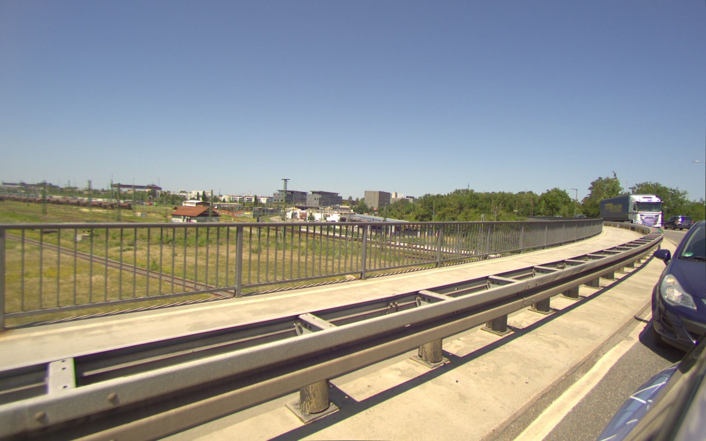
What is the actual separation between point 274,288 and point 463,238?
33.5 meters

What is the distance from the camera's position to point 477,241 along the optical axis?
926 centimetres

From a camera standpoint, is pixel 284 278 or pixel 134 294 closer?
pixel 134 294

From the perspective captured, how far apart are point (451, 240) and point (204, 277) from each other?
1649 inches

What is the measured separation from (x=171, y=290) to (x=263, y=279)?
10458 millimetres

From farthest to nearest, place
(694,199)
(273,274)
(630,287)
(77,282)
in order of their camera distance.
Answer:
(694,199), (273,274), (77,282), (630,287)

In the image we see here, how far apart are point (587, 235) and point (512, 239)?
1024 cm

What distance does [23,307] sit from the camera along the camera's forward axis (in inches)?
1180

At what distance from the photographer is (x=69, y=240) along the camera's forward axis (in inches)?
2858

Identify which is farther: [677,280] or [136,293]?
[136,293]

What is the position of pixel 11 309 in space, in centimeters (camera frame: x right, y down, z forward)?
(-2724, 723, 2951)

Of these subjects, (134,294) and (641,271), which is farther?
(134,294)

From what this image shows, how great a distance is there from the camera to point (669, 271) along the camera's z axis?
4.13m

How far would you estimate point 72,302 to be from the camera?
3198 centimetres

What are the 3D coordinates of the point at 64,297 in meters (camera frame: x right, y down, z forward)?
(-25.92, 7.16, 33.37)

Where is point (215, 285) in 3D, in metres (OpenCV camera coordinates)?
(-15.07, 7.60, 41.49)

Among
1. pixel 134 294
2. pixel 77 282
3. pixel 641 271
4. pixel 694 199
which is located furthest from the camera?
pixel 694 199

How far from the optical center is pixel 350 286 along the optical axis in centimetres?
4299

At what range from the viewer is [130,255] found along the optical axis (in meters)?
57.8

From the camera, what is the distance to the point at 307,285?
41.1m

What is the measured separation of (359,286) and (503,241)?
111 ft

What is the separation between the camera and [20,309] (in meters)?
29.5

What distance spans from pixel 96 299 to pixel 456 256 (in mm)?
35652
